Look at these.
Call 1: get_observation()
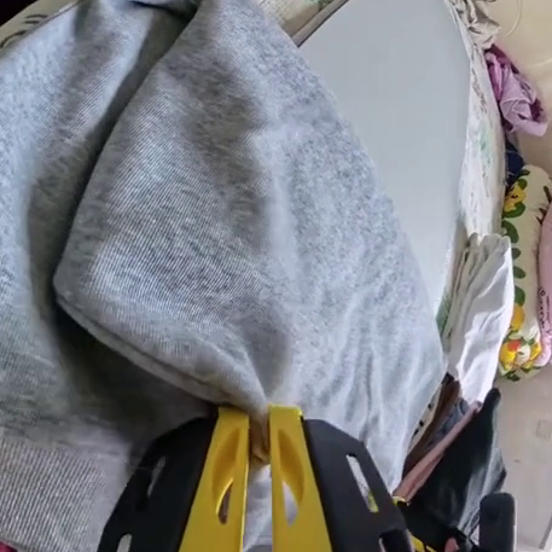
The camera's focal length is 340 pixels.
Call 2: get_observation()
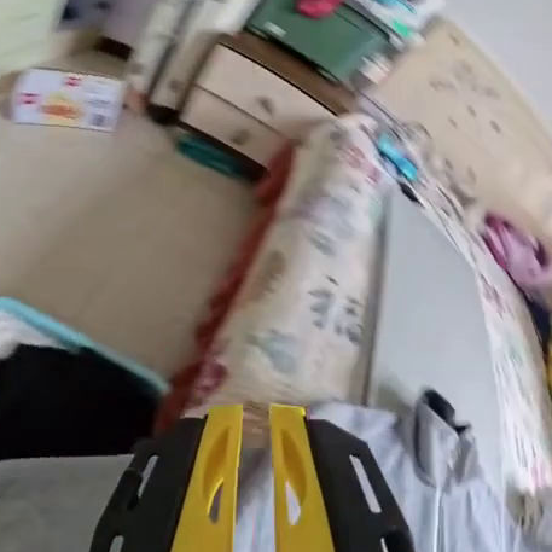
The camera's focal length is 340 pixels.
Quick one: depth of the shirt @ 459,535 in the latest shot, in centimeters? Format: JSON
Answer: {"result_cm": 32.9}
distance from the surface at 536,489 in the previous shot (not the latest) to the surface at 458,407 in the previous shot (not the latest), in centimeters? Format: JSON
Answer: {"result_cm": 124.3}
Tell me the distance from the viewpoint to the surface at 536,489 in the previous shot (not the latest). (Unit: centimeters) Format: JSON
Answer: {"result_cm": 104.6}
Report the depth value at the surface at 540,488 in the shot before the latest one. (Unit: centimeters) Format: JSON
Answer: {"result_cm": 104.0}
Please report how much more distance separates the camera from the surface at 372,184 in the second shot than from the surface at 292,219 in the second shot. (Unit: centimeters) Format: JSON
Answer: {"result_cm": 17.9}
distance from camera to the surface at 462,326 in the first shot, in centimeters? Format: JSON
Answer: {"result_cm": 55.3}
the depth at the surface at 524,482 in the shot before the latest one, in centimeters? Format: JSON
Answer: {"result_cm": 109.5}
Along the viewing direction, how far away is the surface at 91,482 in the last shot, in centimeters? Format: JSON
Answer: {"result_cm": 25.8}
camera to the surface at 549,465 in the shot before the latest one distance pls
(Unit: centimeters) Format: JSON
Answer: {"result_cm": 107.3}
